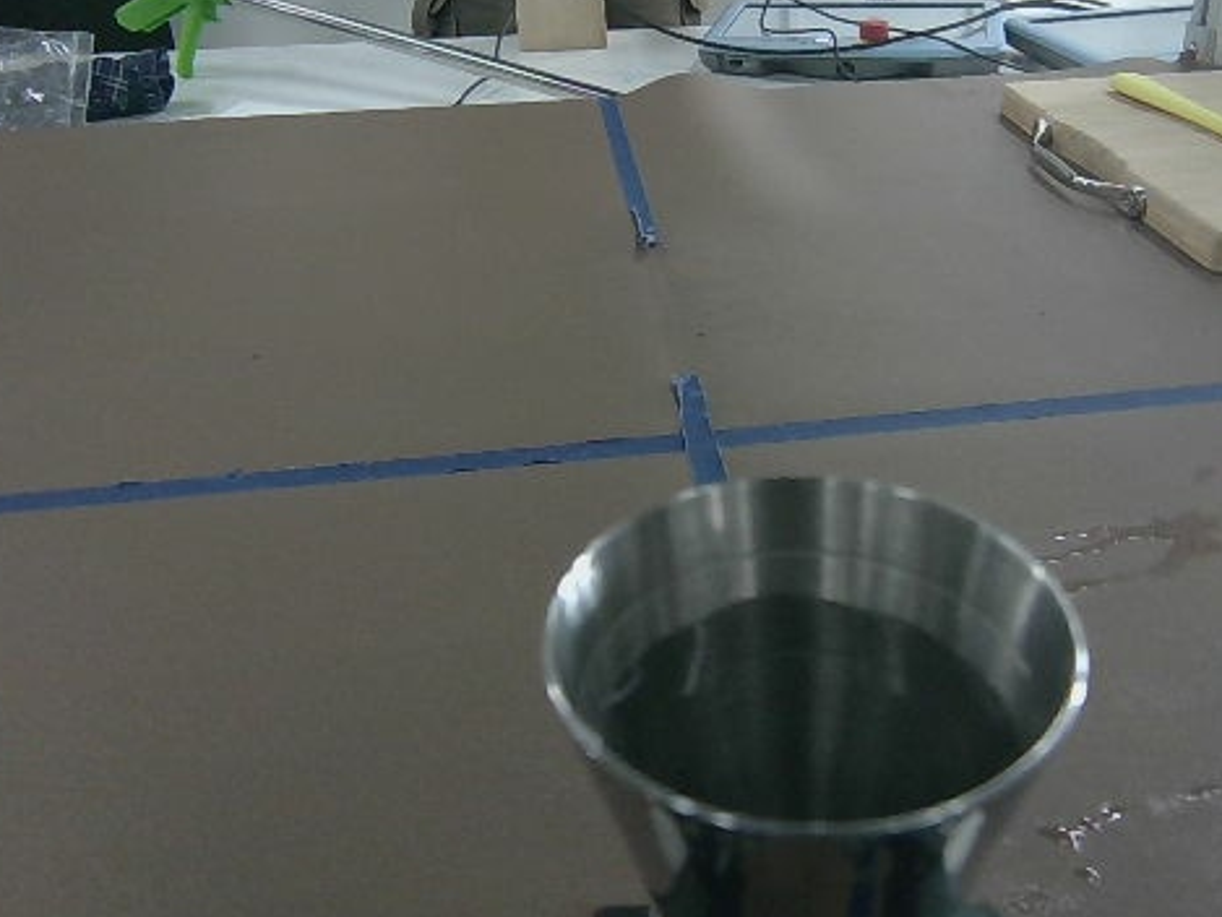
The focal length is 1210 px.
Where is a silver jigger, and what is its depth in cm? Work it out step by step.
Location: (816, 860)
Endpoints: (553, 708), (1082, 708)
Size in pixels = 1082 − 553 = 529 px
Physical size ≈ 5.3 cm
Depth = focal length × physical size / size in pixels = 1210 × 5.3 / 529 = 12.1 cm
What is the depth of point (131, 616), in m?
0.30
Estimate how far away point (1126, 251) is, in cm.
49.3
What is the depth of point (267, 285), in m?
0.48
